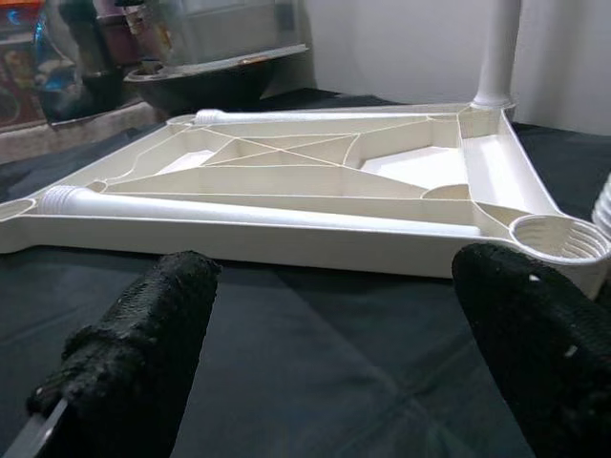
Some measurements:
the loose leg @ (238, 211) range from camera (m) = 0.266
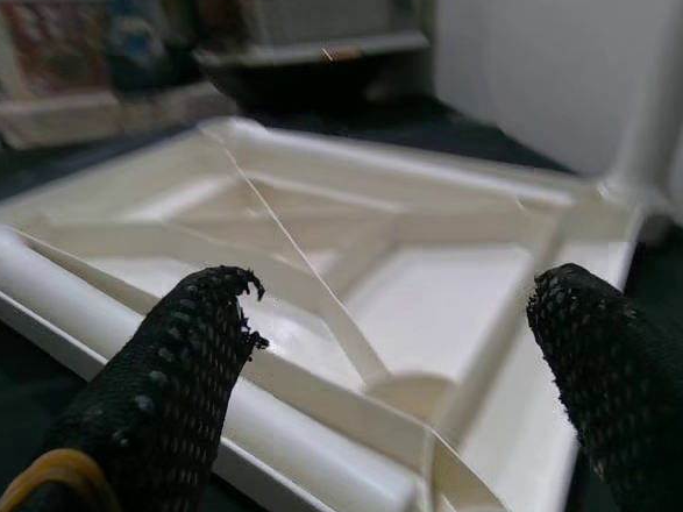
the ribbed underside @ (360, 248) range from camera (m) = 0.335
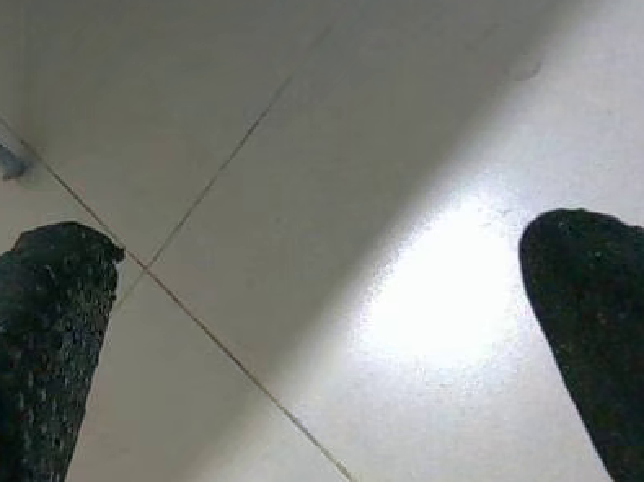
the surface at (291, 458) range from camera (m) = 0.470
